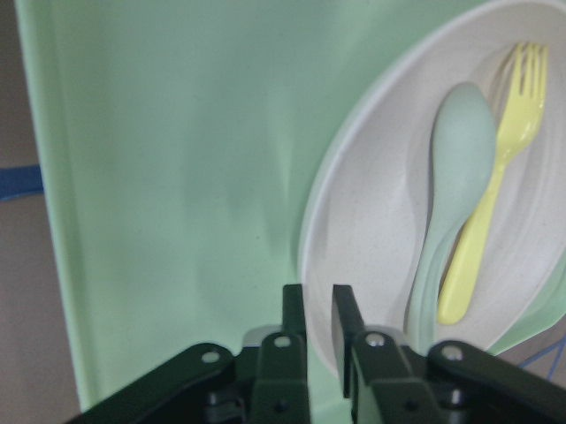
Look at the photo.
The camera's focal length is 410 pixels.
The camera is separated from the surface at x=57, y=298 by 0.143 metres.
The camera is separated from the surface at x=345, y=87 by 0.168 metres.
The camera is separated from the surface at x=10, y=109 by 0.117 metres.
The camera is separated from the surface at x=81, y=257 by 0.142 metres.
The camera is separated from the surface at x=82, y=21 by 0.118 metres.
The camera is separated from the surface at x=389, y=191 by 0.201 metres.
